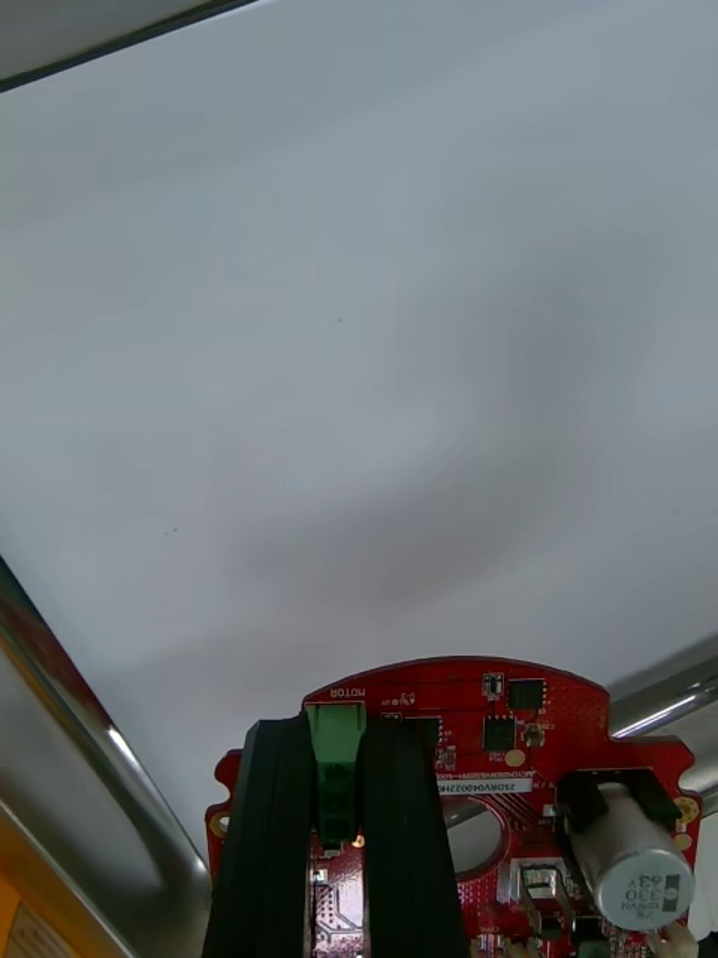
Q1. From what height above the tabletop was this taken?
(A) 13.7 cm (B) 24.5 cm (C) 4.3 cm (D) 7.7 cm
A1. A

